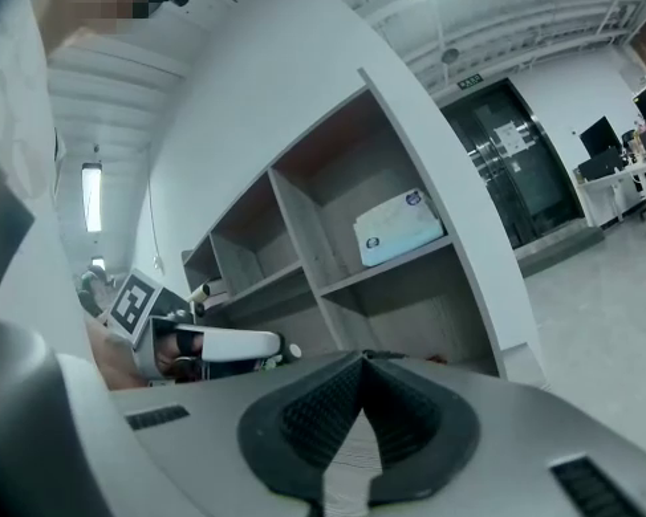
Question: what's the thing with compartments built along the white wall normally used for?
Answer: it's normally used for storing or displaying things.

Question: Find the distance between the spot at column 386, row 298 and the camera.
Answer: 433 mm.

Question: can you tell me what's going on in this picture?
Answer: a gripper's wide-angle view shows a mostly empty grey shelving unit with a pale package on it, another device with a black and white square marker to the left, and a dark door and a desk with monitors in the background.

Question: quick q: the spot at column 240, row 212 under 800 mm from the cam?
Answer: Yes

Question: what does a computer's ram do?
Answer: it temporarily holds the data and programs the computer is using so they can be reached quickly.

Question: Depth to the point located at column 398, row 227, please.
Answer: 295 mm, roughly.

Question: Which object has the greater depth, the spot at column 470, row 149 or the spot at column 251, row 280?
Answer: I think the spot at column 470, row 149.

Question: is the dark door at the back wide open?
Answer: no, it's shut.

